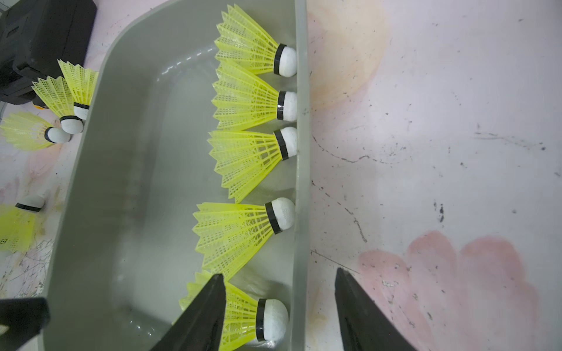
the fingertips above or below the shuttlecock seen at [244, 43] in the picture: below
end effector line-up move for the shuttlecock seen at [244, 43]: left: 3cm, then up: 11cm
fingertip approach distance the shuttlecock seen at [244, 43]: 15cm
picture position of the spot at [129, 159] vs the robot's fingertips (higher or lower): higher
